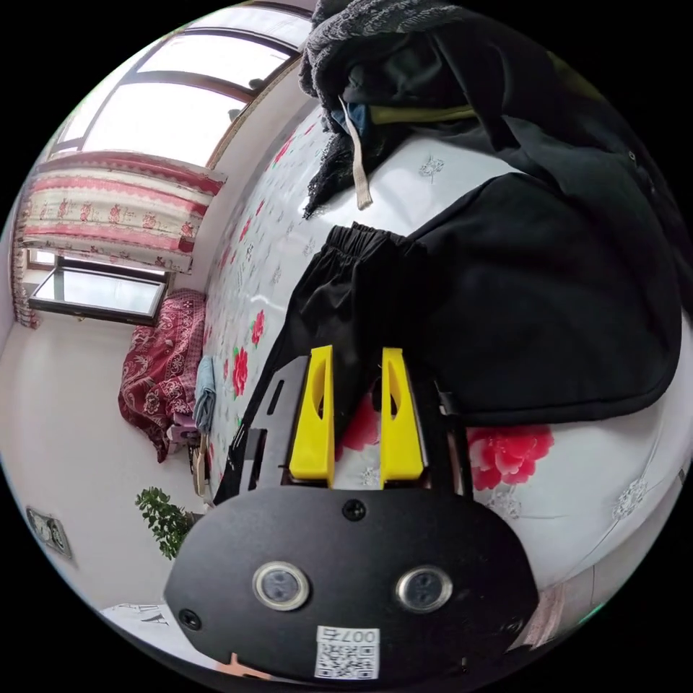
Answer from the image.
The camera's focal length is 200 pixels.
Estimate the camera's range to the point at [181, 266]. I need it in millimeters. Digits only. 1184
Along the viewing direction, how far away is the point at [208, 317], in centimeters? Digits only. 122.1
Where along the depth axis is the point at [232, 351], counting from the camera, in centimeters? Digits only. 60.6
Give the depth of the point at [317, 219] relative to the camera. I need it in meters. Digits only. 0.325
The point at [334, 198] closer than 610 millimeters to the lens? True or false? True
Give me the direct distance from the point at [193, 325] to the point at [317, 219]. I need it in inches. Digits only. 58.1
